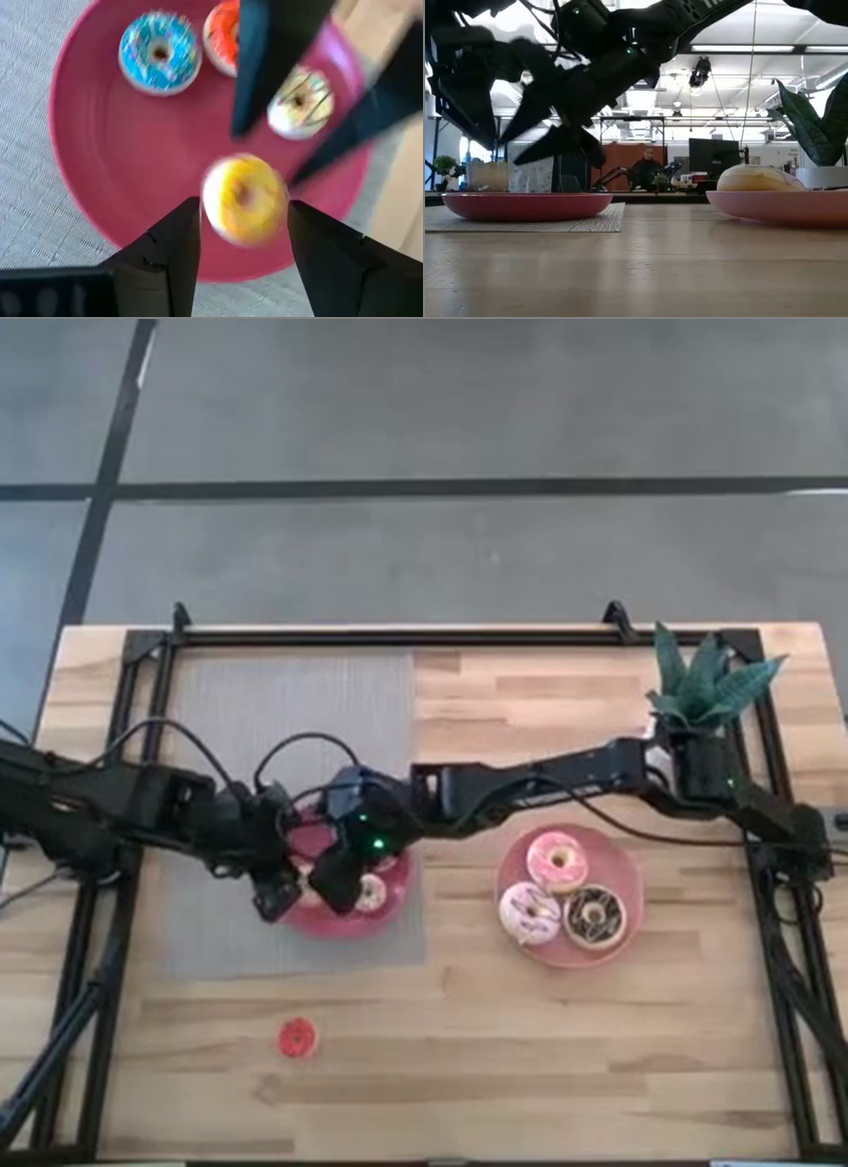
Query: How far off is the spot at pixel column 221, row 43 from whoever took this picture?
[1] 12.8 cm
[2] 8.9 cm
[3] 18.4 cm
Result: [3]
Query: How far off is the spot at pixel column 153, row 19 from whoever took this picture?
[1] 35.0 cm
[2] 69.4 cm
[3] 17.7 cm
[4] 8.9 cm
Result: [3]
Query: How far off is the spot at pixel column 103, row 208 from whoever took this picture?
[1] 7.6 cm
[2] 16.1 cm
Result: [2]
